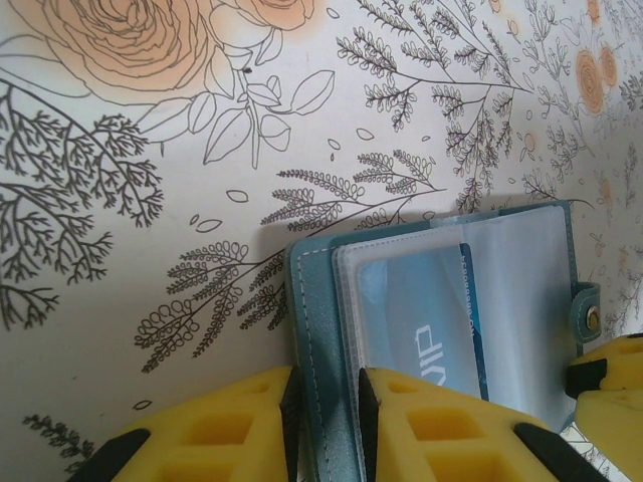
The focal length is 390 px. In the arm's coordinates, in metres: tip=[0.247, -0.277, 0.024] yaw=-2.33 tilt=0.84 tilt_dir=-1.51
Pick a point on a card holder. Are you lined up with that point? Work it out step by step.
Card holder: at (323, 353)
Spot straight below the gripper: (332, 384)
Error right in the picture ≈ -0.003 m
Error up in the picture ≈ 0.007 m
Picture right, in the arm's axes = (cos(yaw), sin(yaw)) = (cos(-2.33), sin(-2.33)) = (-0.688, -0.725)
Picture up, in the arm's axes = (-sin(yaw), cos(yaw)) = (0.725, -0.688)
Move = error right × picture right + error up × picture up = -0.003 × (-0.688, -0.725) + 0.007 × (0.725, -0.688) = (0.007, -0.003) m
New position = tip + move = (0.247, -0.277) + (0.007, -0.003) = (0.254, -0.280) m
Length of the move = √(0.007² + (-0.003)²) = 0.008 m
Lined up (within 0.02 m)? 0.008 < 0.02, so yes
